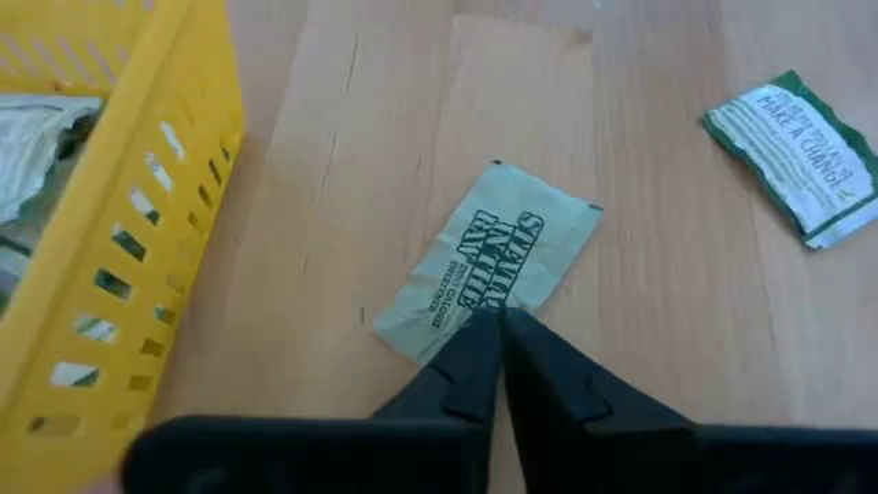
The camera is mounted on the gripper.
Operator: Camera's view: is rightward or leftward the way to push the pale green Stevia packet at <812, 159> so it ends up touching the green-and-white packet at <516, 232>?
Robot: leftward
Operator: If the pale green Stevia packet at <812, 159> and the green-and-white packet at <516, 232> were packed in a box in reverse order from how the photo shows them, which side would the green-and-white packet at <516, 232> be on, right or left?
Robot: right
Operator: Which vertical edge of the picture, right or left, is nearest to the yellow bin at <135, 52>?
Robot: left
